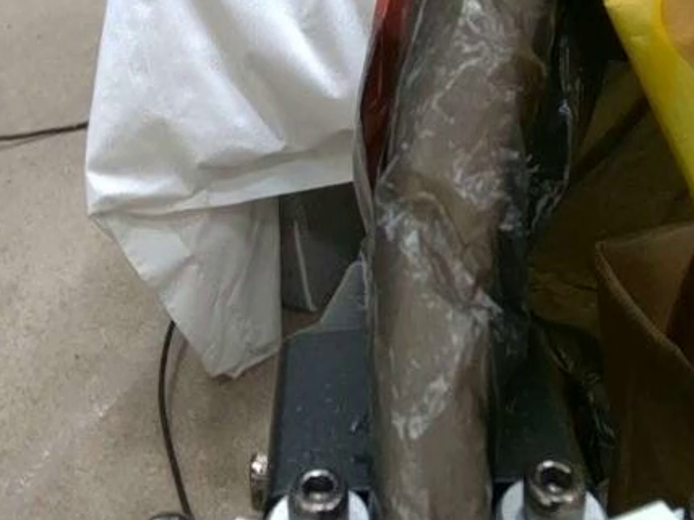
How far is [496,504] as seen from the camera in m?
0.098

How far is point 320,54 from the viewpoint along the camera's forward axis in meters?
0.399

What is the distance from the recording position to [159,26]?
1.326 feet

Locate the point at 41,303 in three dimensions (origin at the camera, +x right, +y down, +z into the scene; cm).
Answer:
(-28.9, 3.1, 74.6)

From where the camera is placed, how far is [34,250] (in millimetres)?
808

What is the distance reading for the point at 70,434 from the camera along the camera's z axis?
0.620m

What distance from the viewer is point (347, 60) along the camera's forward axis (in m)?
0.402

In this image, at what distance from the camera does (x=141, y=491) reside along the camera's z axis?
56.8 centimetres

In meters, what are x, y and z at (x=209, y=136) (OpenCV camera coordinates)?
(-0.072, -0.049, 0.418)

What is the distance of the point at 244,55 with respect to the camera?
15.87 inches

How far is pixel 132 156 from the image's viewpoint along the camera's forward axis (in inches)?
16.61

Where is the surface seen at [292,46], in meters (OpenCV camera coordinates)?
(-0.027, -0.081, 0.398)

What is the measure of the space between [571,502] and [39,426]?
60.8cm
